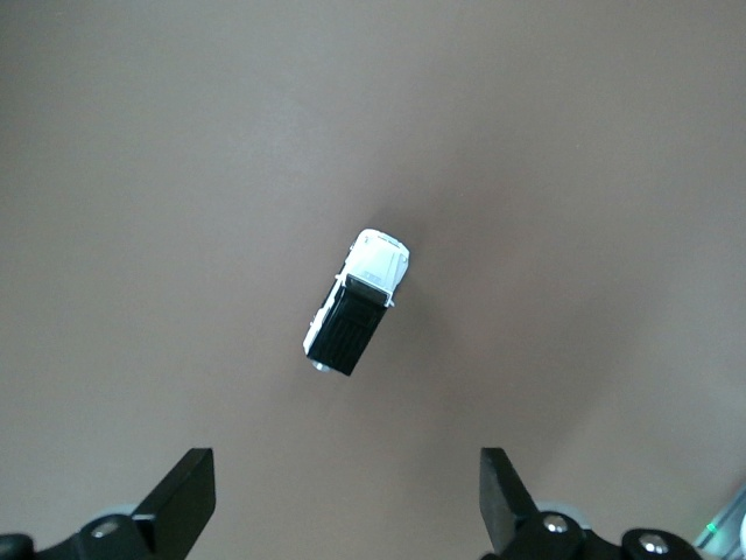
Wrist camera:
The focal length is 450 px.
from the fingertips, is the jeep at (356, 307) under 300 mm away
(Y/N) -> Y
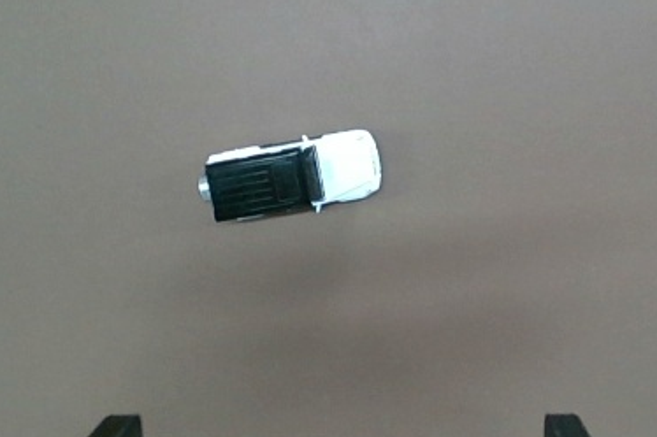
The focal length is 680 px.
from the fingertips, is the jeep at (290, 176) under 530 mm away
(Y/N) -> Y
